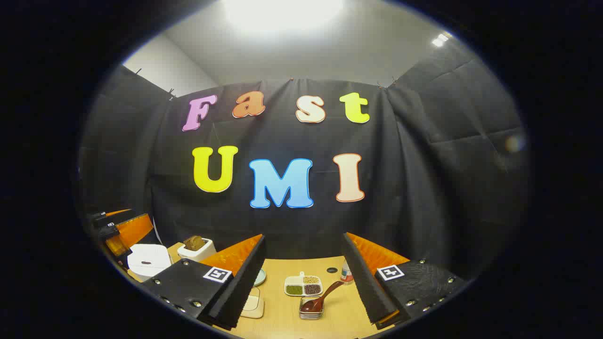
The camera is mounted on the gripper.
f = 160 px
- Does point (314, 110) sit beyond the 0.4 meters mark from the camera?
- Yes.
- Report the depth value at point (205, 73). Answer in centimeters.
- Maybe 143.2 centimeters.
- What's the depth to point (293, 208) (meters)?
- Point (293, 208) sits about 0.804 meters away.
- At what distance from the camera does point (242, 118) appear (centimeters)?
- Depth: 83.0 centimeters.
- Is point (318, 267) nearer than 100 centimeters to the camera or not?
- Yes.
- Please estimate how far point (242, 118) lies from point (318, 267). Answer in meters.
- roughly 1.044 meters
